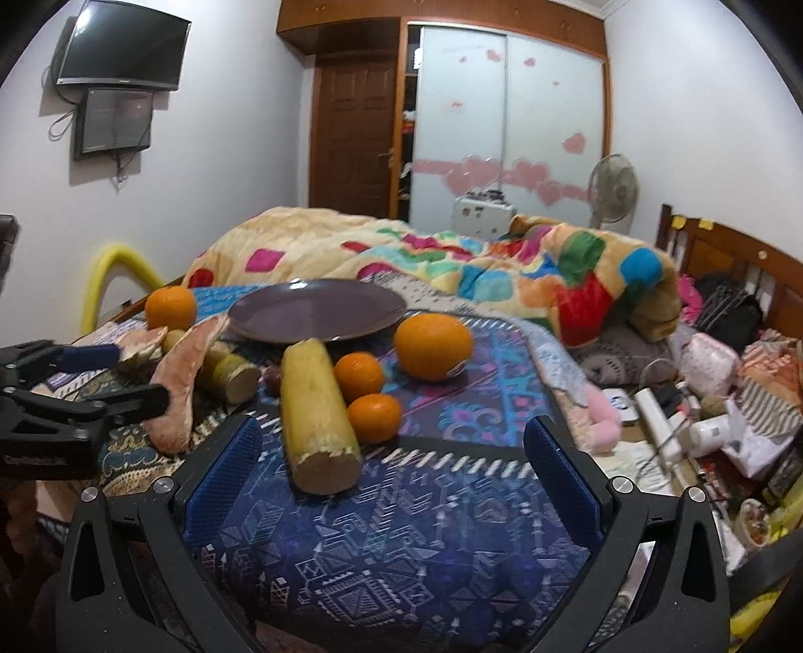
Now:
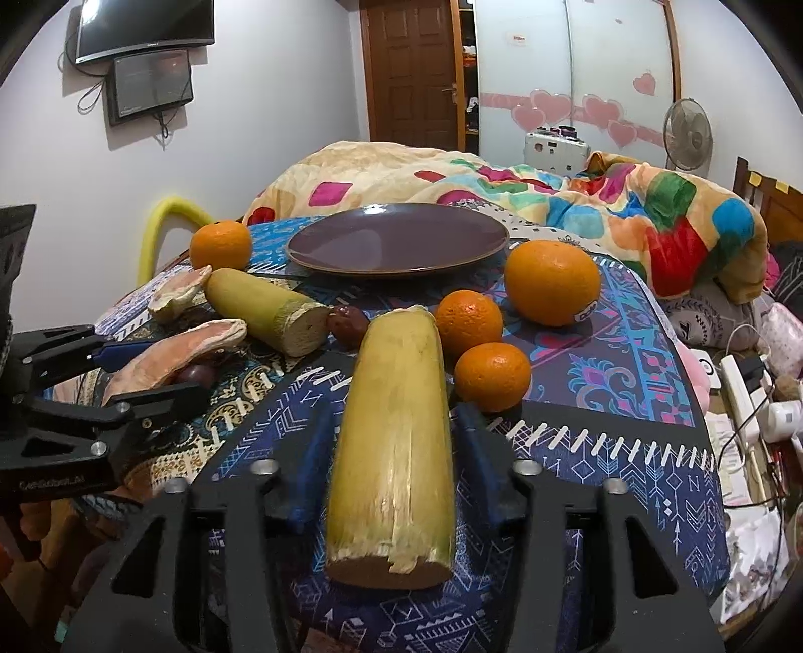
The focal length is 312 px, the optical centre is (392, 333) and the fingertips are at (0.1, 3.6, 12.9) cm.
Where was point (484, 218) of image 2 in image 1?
[386, 294]
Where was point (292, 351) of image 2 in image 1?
[232, 400]
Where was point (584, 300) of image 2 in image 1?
[452, 361]
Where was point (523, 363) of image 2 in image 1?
[392, 407]
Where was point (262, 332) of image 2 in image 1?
[208, 384]
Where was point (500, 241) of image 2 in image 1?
[395, 314]
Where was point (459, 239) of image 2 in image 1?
[361, 313]
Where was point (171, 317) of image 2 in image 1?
[133, 367]
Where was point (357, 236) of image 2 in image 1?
[283, 308]
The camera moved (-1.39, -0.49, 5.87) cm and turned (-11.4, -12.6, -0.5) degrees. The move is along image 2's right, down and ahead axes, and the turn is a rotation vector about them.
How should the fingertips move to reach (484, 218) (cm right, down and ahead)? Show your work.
Match in image 1: (386, 294)
Lens distortion: too large to triangulate
Estimated depth ≈ 28.3 cm
Right of the camera ≈ 9.1 cm
Down from the camera ≈ -11.3 cm
From the fingertips = (right, down, depth) - fingertips = (9.1, -11.3, 28.3) - (0.1, 3.6, 12.9) = (9.0, -14.9, 15.4) cm
Is that point where the fingertips would close? no
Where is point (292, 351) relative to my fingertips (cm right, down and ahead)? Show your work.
Match in image 1: (232, 400)
Lens distortion: too large to triangulate
Estimated depth ≈ 15.3 cm
Right of the camera ≈ -5.1 cm
Down from the camera ≈ 0.9 cm
From the fingertips = (right, down, depth) - fingertips = (-5.1, 0.9, 15.3) - (0.1, 3.6, 12.9) = (-5.2, -2.7, 2.4) cm
Is that point where the fingertips would close? no
